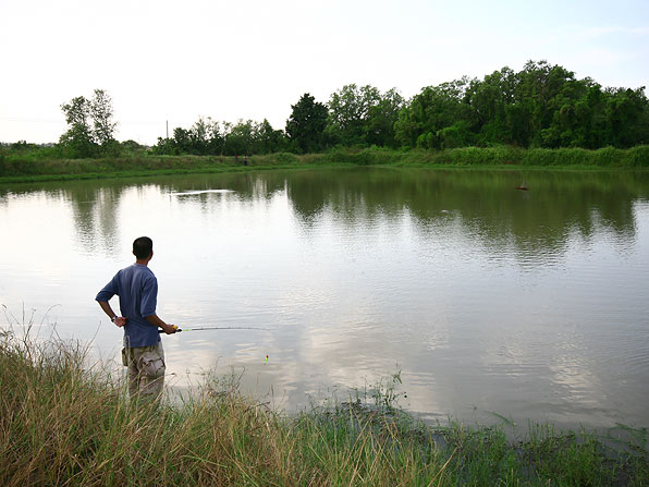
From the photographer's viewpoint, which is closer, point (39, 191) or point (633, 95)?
point (39, 191)

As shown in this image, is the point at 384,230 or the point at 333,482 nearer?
the point at 333,482

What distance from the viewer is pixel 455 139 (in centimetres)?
6651

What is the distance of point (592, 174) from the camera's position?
41921 millimetres

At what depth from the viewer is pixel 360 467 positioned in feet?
11.9

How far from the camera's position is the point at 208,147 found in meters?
75.6

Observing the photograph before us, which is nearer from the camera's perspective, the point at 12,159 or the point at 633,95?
the point at 12,159

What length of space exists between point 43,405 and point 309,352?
394 centimetres

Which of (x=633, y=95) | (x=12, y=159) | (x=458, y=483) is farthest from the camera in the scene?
(x=633, y=95)

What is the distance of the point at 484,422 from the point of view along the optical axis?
551 centimetres

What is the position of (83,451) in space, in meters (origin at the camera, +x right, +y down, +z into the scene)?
(-1.51, 1.30, 3.60)

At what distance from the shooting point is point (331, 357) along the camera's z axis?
7.27m

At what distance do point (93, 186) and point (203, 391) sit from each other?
125ft

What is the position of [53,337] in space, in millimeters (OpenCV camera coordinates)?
(-3820, 1322, 8153)

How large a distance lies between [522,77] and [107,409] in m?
73.6

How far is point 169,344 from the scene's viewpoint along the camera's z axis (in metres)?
7.92

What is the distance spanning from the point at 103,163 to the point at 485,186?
36974mm

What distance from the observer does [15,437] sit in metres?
3.57

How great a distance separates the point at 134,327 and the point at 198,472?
199 centimetres

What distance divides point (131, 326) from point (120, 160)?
5420cm

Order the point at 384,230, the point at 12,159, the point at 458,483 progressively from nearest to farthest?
the point at 458,483 → the point at 384,230 → the point at 12,159

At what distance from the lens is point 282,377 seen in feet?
22.0

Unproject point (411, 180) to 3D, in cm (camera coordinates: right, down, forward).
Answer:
(613, -447, 4023)
